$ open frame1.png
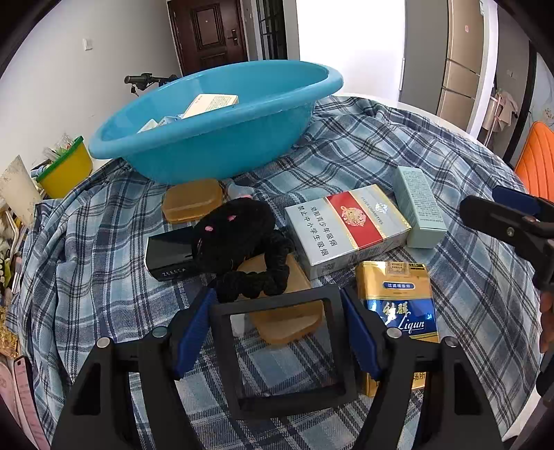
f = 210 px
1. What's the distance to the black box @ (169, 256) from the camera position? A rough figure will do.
0.14m
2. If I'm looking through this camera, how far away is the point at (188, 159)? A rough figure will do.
0.17m
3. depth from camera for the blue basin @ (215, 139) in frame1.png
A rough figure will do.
0.16m
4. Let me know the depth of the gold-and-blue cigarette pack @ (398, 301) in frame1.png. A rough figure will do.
0.11m
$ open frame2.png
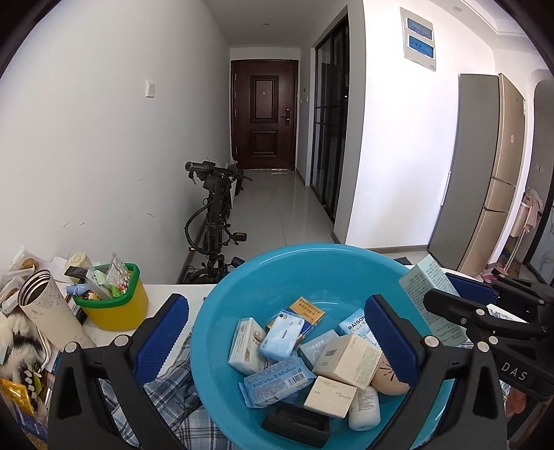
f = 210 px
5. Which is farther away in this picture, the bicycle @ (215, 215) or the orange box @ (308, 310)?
The bicycle
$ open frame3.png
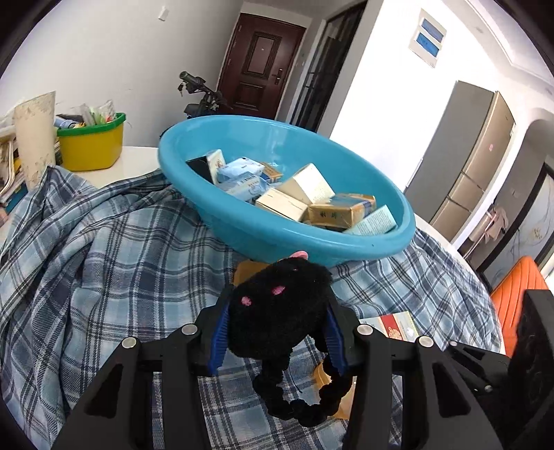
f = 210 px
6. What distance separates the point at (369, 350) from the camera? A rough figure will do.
0.06m
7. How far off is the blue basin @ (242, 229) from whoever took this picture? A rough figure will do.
0.14m
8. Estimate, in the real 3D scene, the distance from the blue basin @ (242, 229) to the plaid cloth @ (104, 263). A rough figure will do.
0.14m
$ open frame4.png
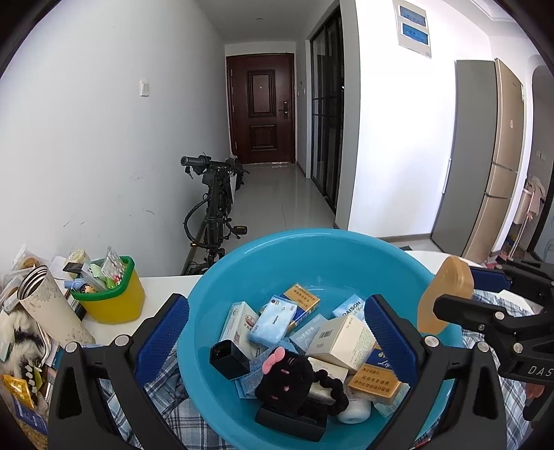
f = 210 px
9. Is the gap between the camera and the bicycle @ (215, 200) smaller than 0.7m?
No
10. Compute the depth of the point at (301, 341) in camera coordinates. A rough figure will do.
0.27m
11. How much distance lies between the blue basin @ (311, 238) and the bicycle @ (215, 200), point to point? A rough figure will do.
0.73m
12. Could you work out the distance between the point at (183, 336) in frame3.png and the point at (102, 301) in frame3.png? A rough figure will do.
0.14m
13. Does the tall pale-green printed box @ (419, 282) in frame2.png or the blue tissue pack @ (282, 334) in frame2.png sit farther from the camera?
The blue tissue pack
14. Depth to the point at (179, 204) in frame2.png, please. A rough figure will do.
1.45m
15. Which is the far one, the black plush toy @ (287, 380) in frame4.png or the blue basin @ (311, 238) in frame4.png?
The blue basin
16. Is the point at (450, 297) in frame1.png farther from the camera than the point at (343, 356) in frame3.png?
Yes
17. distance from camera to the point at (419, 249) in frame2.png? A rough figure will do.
1.77m
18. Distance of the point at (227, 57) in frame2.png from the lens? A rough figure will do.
2.58m
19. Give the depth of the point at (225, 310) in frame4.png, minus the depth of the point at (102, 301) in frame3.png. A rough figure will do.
0.14m
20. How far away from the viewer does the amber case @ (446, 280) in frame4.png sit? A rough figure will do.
0.11m
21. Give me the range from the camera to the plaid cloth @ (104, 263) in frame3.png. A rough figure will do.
0.14m
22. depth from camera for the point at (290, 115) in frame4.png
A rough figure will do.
3.51m
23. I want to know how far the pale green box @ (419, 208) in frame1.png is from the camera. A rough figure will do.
0.14m
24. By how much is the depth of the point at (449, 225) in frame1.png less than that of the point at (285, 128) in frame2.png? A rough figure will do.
3.48m
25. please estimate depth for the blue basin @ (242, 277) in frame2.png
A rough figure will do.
0.31m
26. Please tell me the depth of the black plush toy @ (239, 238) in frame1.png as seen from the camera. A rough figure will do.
0.14m
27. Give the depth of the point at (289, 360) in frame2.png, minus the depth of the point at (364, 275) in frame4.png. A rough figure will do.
-0.11m
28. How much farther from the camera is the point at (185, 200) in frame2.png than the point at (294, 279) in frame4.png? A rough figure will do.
1.22m
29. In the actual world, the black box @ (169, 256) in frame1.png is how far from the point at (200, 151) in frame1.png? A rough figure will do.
0.09m
